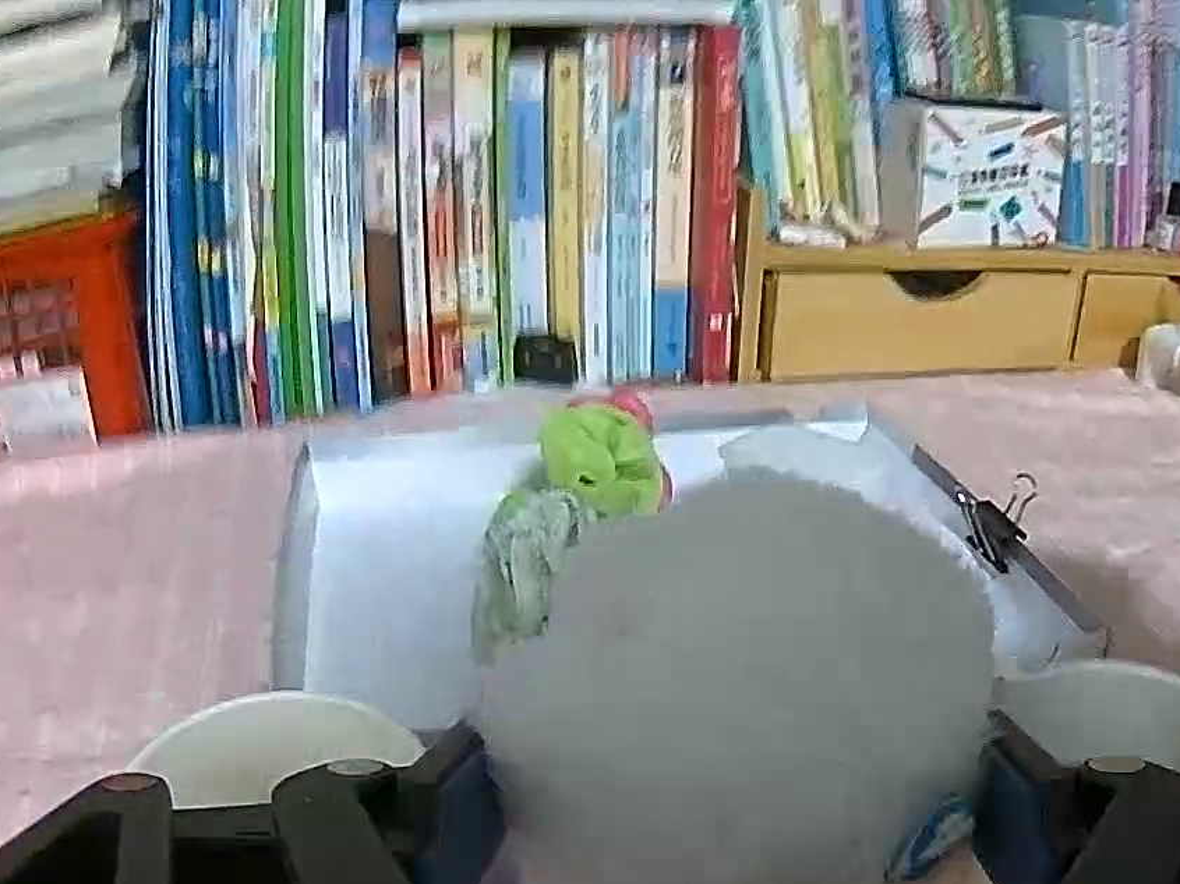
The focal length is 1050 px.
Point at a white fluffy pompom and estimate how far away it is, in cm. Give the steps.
Location: (752, 692)
Edges: (508, 814), (991, 619)
Size in pixels = sqrt((991 - 508)^2 + (814 - 619)^2) = 521 px
True size ≈ 6.5 cm
Depth = focal length * true size / size in pixels = 1050 * 6.5 / 521 = 13.1 cm
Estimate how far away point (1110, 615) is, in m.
0.447
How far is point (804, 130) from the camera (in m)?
0.683
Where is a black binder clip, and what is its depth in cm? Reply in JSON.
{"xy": [993, 527], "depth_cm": 44.5}
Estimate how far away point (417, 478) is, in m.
0.493
